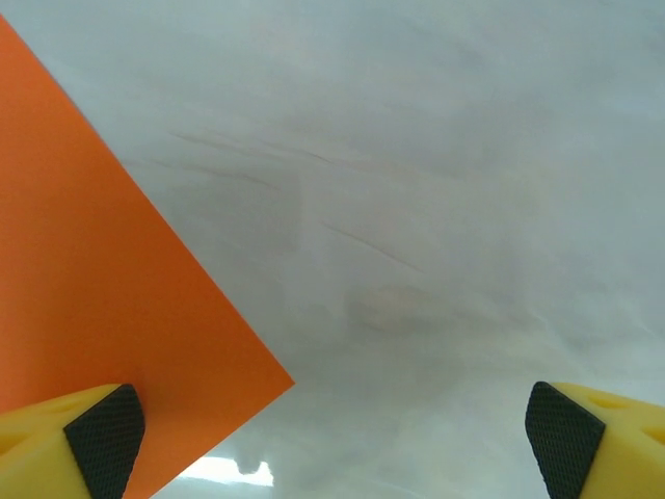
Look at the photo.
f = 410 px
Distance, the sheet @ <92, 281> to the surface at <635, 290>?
roughly 5.8 inches

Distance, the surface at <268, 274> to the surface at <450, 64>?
roughly 2.7 inches

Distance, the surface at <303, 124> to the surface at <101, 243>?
roughly 2.1 inches

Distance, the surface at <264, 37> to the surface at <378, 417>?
roughly 3.8 inches

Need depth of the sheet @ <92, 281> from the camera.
roughly 3.5 inches

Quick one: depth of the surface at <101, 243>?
roughly 3.5 inches

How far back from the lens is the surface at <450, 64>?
roughly 4.0 inches

